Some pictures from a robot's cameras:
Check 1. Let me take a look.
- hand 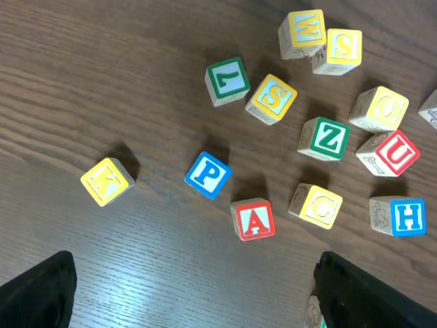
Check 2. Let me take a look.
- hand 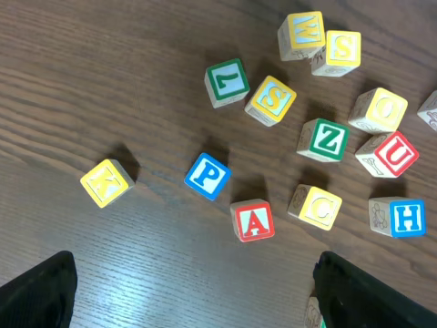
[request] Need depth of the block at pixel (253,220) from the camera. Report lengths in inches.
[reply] Close to 9.8 in.
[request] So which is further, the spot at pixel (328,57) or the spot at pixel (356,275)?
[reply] the spot at pixel (328,57)
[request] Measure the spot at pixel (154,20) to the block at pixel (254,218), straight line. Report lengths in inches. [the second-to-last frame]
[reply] Looks like 8.0 in.
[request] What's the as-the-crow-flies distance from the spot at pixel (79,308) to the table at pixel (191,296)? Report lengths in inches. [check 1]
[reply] I'd say 4.1 in.
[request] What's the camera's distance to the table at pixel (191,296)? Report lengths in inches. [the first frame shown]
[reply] Approximately 10.7 in.
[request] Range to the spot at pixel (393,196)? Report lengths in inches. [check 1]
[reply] Roughly 11.1 in from the viewpoint.
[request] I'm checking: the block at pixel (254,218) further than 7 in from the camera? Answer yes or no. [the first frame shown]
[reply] Yes.
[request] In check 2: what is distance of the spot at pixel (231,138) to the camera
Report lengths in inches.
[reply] The spot at pixel (231,138) sits about 11.0 in away.
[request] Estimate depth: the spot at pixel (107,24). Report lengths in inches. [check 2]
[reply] About 10.6 in.
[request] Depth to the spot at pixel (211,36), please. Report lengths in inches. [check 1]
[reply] About 11.0 in.
